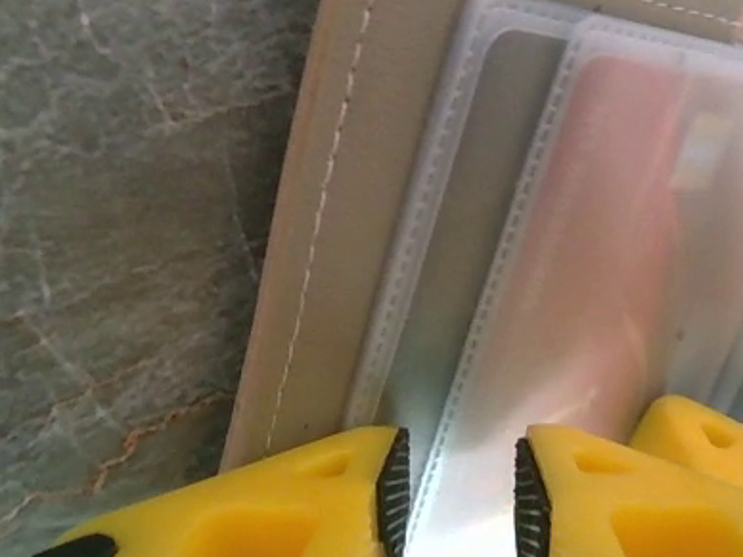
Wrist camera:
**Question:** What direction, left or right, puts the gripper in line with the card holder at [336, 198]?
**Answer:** Left.

